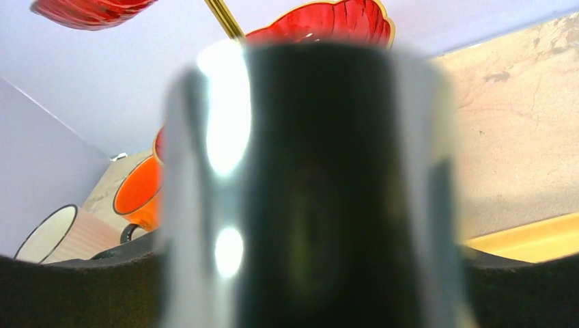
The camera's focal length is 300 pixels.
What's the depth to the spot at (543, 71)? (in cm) 28.2 centimeters
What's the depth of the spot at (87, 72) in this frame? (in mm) 513 millimeters
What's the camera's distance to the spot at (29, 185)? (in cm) 54.8 centimeters
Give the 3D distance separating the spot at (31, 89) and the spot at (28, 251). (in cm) 38.5 centimeters
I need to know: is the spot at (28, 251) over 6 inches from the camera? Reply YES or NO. YES
